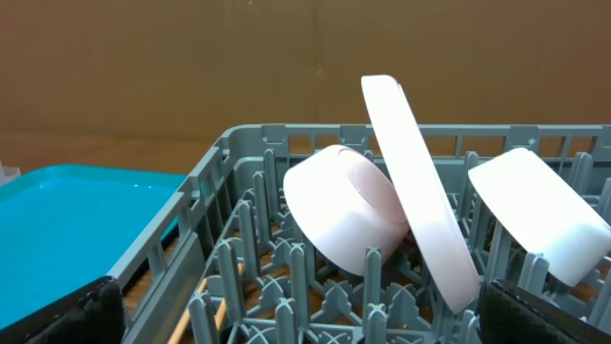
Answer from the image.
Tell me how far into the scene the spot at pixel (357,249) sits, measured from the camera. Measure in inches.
approx. 11.5 inches

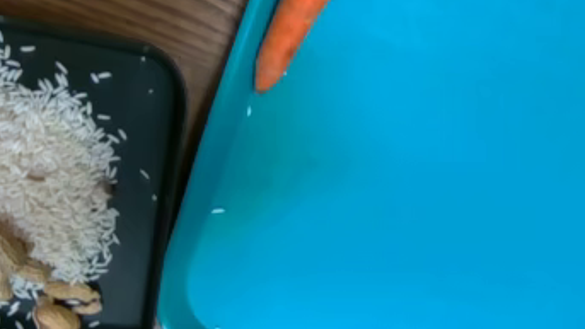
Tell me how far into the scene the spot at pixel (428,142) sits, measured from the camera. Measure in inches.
approx. 11.9 inches

